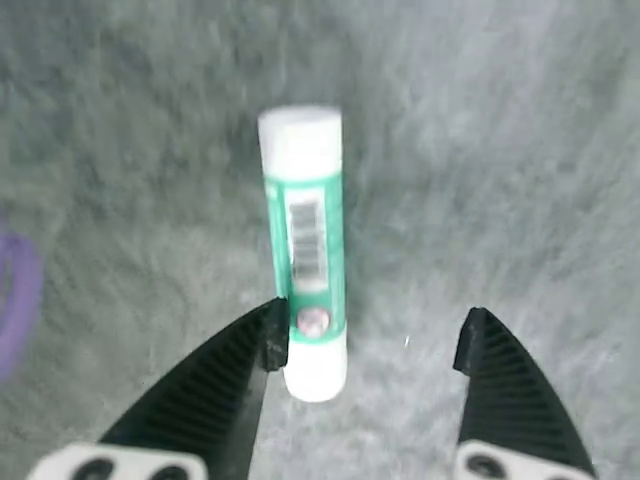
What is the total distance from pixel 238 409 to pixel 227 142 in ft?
0.230

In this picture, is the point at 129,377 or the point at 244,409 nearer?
the point at 244,409

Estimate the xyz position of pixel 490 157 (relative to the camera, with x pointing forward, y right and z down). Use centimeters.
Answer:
(12.5, 4.4, -2.3)

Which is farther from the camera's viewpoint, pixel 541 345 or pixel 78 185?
pixel 541 345

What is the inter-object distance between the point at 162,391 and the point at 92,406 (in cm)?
10.1

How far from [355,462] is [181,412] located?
0.114 meters

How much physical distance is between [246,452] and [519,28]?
11.6cm

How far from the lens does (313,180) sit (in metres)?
0.112

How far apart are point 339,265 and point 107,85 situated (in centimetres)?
7.7

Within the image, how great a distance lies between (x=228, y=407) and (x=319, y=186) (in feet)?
0.182

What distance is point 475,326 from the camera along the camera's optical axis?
0.116 m

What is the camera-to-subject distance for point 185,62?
115mm

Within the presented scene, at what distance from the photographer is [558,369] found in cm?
15.6

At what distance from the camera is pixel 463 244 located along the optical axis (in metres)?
0.136

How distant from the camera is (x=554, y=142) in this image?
12.3 cm

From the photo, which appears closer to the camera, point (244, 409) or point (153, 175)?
point (244, 409)

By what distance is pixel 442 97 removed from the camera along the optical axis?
0.386 ft

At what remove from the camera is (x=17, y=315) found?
0.149 meters

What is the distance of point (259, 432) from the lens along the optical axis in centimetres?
17.0

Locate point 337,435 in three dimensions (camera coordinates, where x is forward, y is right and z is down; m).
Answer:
(0.171, 0.003, 0.074)

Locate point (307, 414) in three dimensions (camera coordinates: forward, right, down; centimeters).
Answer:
(16.7, -0.8, 6.4)

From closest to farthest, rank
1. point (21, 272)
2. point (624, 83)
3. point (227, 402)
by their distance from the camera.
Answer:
1. point (227, 402)
2. point (624, 83)
3. point (21, 272)

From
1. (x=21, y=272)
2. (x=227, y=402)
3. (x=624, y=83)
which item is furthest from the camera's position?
(x=21, y=272)
